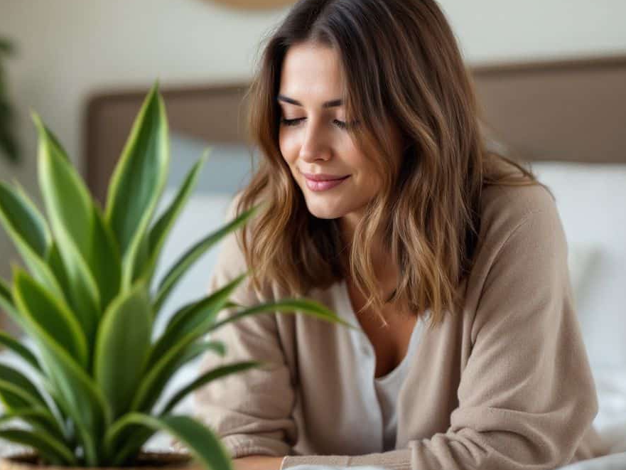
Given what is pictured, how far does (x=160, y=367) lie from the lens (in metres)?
0.81

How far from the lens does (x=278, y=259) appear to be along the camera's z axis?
4.59 ft

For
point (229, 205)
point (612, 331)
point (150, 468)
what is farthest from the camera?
point (612, 331)

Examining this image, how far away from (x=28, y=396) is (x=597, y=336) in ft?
4.64

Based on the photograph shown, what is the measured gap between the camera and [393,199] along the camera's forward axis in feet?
4.38

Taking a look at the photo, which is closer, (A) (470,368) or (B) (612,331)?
(A) (470,368)

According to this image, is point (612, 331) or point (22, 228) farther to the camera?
point (612, 331)

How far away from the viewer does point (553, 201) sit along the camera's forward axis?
1.36m

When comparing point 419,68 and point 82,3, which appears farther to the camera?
point 82,3

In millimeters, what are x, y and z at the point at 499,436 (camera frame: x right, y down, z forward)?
(228, 247, 1197)

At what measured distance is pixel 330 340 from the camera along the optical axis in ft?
4.73

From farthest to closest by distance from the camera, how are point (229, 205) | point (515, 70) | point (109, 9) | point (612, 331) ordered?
point (109, 9) > point (515, 70) > point (612, 331) > point (229, 205)

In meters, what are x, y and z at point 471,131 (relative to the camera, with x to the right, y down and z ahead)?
(0.22, -0.14, 1.34)

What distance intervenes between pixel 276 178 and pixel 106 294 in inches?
23.7

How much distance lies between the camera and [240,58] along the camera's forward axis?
2.92 m

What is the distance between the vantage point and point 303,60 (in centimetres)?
130

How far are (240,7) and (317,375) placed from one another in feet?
5.65

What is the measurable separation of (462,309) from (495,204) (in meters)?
0.15

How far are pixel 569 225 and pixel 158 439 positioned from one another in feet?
3.31

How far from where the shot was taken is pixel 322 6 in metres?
1.32

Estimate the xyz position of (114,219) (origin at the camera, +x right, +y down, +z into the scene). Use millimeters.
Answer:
(-179, -14, 870)

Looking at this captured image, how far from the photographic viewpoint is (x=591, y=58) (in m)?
2.48

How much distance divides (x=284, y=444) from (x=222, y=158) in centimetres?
147
